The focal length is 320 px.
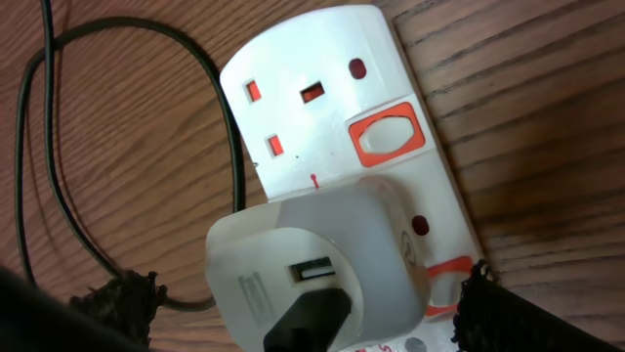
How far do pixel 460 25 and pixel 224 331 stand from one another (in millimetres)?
198

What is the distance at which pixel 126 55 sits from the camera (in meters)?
0.180

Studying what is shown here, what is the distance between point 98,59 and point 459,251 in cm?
22.0

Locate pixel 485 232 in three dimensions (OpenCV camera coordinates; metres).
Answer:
(0.066, 0.022, 0.118)

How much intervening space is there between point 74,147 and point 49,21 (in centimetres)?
8.0

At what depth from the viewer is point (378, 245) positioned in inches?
3.06

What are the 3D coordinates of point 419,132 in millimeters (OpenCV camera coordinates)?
(36, -14, 103)

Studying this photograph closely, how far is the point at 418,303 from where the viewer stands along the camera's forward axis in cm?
8.1

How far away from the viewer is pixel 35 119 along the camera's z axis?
234mm

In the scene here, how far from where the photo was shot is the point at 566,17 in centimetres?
9.6

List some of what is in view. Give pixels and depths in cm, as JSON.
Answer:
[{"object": "charger", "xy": [381, 244], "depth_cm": 7.8}, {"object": "white adapter", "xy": [294, 245], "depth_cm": 8.4}, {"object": "wooden table", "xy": [527, 89], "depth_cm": 10.4}, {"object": "white rocker switch", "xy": [388, 134], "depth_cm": 10.3}, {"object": "white plastic power strip", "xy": [322, 109], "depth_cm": 10.9}]

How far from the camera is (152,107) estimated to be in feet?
0.588

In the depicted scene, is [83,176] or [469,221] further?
[83,176]

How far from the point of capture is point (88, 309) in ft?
0.226

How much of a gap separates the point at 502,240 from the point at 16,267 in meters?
0.400

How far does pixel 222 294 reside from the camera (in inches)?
3.92

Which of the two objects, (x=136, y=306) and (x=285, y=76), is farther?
(x=285, y=76)

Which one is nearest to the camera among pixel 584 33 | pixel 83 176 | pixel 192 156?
pixel 584 33
